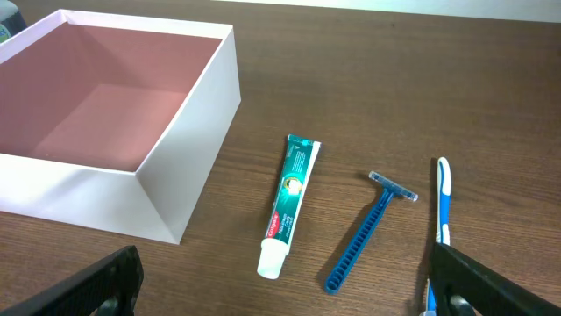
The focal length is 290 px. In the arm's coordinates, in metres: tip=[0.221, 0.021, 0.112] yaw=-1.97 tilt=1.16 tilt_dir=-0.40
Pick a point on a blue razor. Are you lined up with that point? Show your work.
Blue razor: at (368, 230)
Going straight down, the gripper lands: below the picture
Error right in the picture ≈ 0.075 m
Error up in the picture ≈ 0.074 m
Picture right, in the arm's axes = (cos(yaw), sin(yaw)) = (cos(-1.97), sin(-1.97)) = (-0.389, -0.921)
Picture up, in the arm's axes = (-sin(yaw), cos(yaw)) = (0.921, -0.389)
Move = error right × picture right + error up × picture up = 0.075 × (-0.389, -0.921) + 0.074 × (0.921, -0.389) = (0.039, -0.098) m
Target = tip + move = (0.221, 0.021) + (0.039, -0.098) = (0.260, -0.077) m
Distance to move = √(0.039² + (-0.098)²) = 0.105 m
Lined up (within 0.02 m)? 0.105 ≥ 0.02, so no
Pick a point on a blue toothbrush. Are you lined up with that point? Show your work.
Blue toothbrush: at (443, 201)
Going straight down, the gripper lands: below the picture
Error right in the picture ≈ 0.144 m
Error up in the picture ≈ 0.099 m
Picture right, in the arm's axes = (cos(yaw), sin(yaw)) = (cos(-1.97), sin(-1.97)) = (-0.389, -0.921)
Picture up, in the arm's axes = (-sin(yaw), cos(yaw)) = (0.921, -0.389)
Move = error right × picture right + error up × picture up = 0.144 × (-0.389, -0.921) + 0.099 × (0.921, -0.389) = (0.035, -0.171) m
Target = tip + move = (0.221, 0.021) + (0.035, -0.171) = (0.256, -0.150) m
Distance to move = √(0.035² + (-0.171)²) = 0.175 m
Lined up (within 0.02 m)? 0.175 ≥ 0.02, so no
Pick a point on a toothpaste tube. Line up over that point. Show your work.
Toothpaste tube: at (289, 202)
Going straight down, the gripper lands: below the picture
Error right in the picture ≈ 0.010 m
Error up in the picture ≈ 0.091 m
Picture right, in the arm's axes = (cos(yaw), sin(yaw)) = (cos(-1.97), sin(-1.97)) = (-0.389, -0.921)
Picture up, in the arm's axes = (-sin(yaw), cos(yaw)) = (0.921, -0.389)
Move = error right × picture right + error up × picture up = 0.010 × (-0.389, -0.921) + 0.091 × (0.921, -0.389) = (0.080, -0.045) m
Target = tip + move = (0.221, 0.021) + (0.080, -0.045) = (0.301, -0.024) m
Distance to move = √(0.080² + (-0.045)²) = 0.092 m
Already lined up (within 0.02 m)? 0.092 ≥ 0.02, so no
